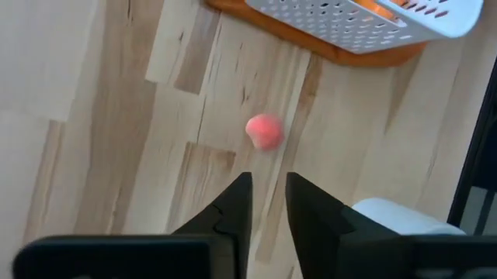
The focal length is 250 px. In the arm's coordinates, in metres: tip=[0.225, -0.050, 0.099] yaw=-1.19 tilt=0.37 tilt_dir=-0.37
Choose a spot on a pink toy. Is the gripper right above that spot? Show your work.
Pink toy: at (265, 127)
Going straight down, the gripper lands at: (228, 152)
Gap right in the image ~ 0.028 m
Gap up in the image ~ 0.022 m
Image right, in the arm's axes = (cos(yaw), sin(yaw)) = (cos(-1.19), sin(-1.19)) = (0.372, -0.928)
Image up, in the arm's axes = (-sin(yaw), cos(yaw)) = (0.928, 0.372)
Move = gap right * image right + gap up * image up = 0.028 * (0.372, -0.928) + 0.022 * (0.928, 0.372) = (0.031, -0.018) m
Goal = tip + move = (0.225, -0.050) + (0.031, -0.018) = (0.256, -0.068) m
Length of the move = sqrt(0.031**2 + (-0.018)**2) = 0.036 m
Lined up (within 0.02 m)? 0.036 >= 0.02, so no
